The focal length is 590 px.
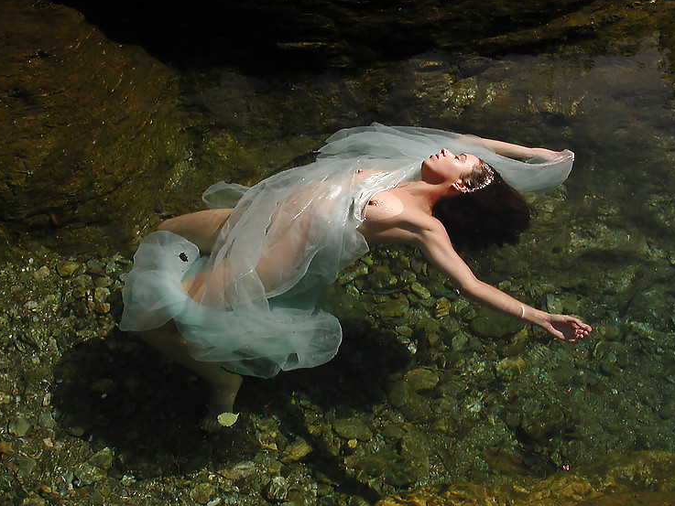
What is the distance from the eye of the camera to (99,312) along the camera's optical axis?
4009 millimetres

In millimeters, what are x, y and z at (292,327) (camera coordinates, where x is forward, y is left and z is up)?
(3384, 258, -427)

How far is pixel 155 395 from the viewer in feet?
12.4

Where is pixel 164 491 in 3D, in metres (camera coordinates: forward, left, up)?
(3.44, 1.01, -1.40)

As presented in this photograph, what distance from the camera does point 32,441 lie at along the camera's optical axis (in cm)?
341

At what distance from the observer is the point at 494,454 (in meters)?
3.99

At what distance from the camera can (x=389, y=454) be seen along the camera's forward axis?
152 inches

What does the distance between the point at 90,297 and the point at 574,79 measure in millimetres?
4181

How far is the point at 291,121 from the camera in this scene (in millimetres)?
4790

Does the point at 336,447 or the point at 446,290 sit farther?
the point at 446,290

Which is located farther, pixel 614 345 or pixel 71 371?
pixel 614 345

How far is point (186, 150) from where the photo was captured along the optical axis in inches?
180

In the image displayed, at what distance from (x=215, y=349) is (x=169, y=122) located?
6.84 ft

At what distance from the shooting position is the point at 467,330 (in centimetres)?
452

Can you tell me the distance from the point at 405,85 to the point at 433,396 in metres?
2.52

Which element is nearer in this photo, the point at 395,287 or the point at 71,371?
the point at 71,371

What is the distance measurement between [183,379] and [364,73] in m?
2.79

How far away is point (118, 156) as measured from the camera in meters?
4.11

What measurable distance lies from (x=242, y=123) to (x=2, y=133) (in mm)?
1688

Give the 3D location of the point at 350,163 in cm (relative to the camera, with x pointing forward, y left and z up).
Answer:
(380, -8, 58)

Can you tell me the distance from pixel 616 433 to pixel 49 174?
4247 millimetres
